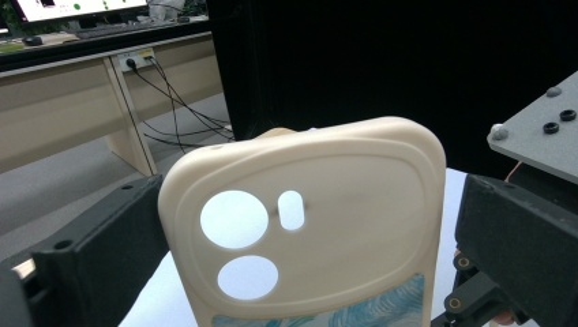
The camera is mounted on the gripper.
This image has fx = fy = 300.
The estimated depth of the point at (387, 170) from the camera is 8.0 cm.
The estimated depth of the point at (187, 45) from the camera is 159.0 cm.
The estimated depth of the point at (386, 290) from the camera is 9.2 cm.
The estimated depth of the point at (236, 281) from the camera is 30.3 cm.
